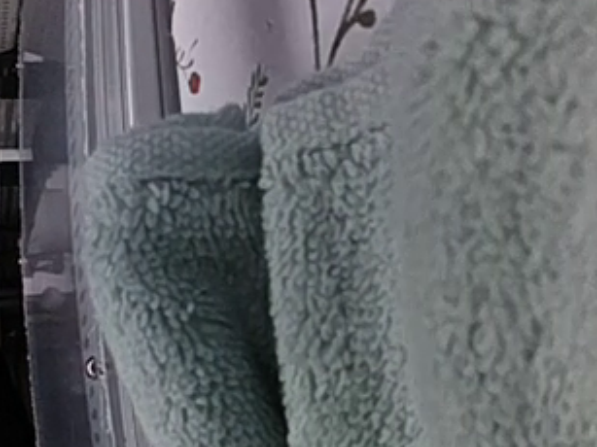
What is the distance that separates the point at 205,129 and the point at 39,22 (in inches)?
20.85

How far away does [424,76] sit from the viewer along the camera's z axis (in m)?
0.07

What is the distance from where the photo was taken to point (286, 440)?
82 millimetres

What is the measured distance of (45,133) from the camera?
1.505 feet

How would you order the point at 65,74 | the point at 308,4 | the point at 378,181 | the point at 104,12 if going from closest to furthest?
1. the point at 378,181
2. the point at 308,4
3. the point at 104,12
4. the point at 65,74

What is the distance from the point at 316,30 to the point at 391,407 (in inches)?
2.60

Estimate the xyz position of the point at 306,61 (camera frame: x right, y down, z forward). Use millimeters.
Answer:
(1, -28, 113)

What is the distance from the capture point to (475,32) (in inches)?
2.38

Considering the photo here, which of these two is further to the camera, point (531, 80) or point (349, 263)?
point (349, 263)

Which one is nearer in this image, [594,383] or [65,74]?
[594,383]

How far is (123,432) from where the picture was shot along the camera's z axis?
24.0 centimetres

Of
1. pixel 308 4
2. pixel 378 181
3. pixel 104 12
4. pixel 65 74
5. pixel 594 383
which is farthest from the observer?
pixel 65 74

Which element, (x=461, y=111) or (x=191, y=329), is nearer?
(x=461, y=111)

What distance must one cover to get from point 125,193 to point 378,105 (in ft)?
0.12

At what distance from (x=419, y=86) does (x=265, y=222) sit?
3.0cm

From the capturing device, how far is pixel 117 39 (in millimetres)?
248

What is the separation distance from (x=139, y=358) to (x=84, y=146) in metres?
0.23

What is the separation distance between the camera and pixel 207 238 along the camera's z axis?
0.290 ft

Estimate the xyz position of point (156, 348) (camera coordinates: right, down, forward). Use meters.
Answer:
(-0.018, 0.016, 0.083)

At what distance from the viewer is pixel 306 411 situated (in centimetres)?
7.7

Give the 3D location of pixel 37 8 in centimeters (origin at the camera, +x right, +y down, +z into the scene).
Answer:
(-24.7, -21.3, 58.6)

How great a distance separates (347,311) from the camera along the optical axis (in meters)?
0.08
